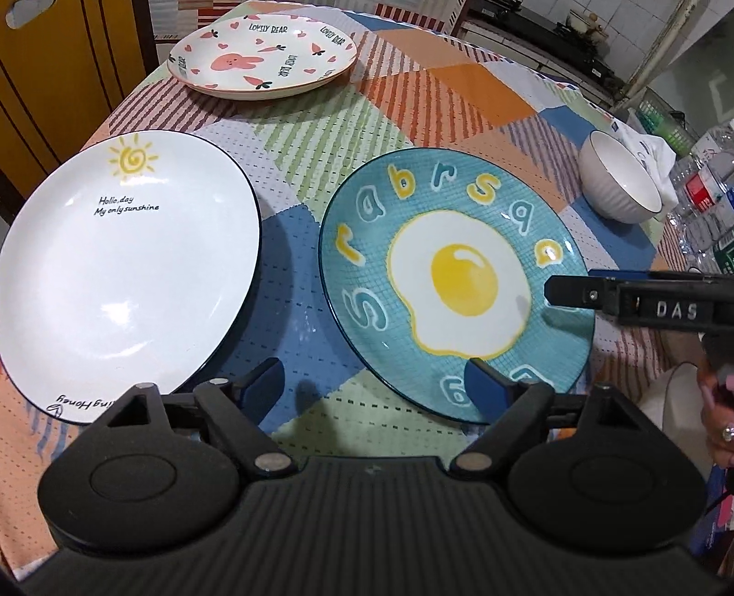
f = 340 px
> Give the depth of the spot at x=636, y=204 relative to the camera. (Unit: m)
I'd say 0.256 m.
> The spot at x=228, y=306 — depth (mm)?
It's about 163 mm away.
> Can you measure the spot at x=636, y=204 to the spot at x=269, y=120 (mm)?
The distance is about 355 mm.
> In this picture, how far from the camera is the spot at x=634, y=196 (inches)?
The spot at x=634, y=196 sits about 12.1 in away.
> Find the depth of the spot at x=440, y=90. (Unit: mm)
Its depth is about 351 mm.
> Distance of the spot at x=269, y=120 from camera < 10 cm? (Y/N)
N
